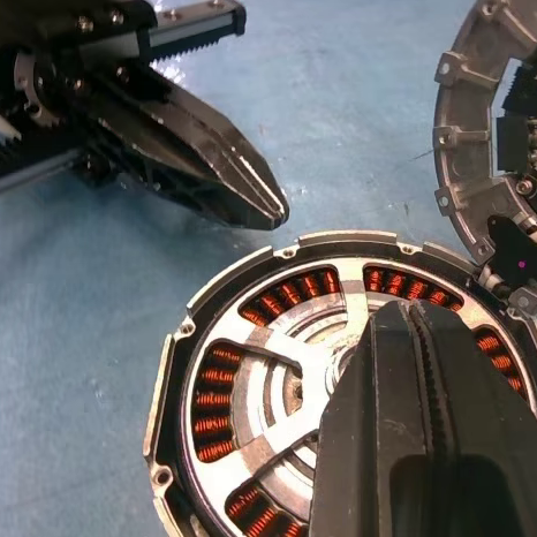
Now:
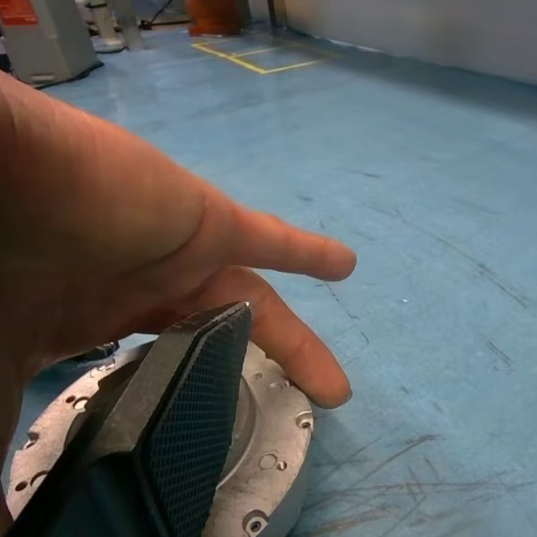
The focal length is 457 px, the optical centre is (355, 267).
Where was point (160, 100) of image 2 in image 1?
out of view
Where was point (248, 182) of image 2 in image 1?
[418, 43]
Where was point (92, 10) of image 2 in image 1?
out of view
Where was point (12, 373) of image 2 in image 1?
moved
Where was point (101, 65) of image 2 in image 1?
out of view
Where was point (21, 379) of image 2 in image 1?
moved
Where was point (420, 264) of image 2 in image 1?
out of view
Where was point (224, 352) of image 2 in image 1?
on the gripper
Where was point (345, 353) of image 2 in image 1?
out of view
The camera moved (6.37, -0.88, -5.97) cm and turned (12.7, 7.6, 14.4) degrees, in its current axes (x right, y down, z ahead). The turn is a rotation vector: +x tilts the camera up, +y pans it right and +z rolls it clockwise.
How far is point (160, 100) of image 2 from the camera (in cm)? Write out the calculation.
Match in image 1: out of view, so can't triangulate
Depth by eye: about 65.1 cm
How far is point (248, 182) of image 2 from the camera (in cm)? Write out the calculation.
Match in image 1: (418, 43)
Lens distortion: small
Corrected for the turn = (418, 43) rotated by (-12.7, -7.6, -14.4) degrees = (314, 157)
Disparity in x = 314 - 248 = 66 px
Pixels from centre = 314 - 355 = -41 px
Depth = (focal length * move right - pixels from centre * move ahead) / disparity = (457 * 6.37 - (-41) * (-5.97)) / 66 = (2911.09 - 244.77) / 66 = 2666.32 / 66 = 40.4 cm
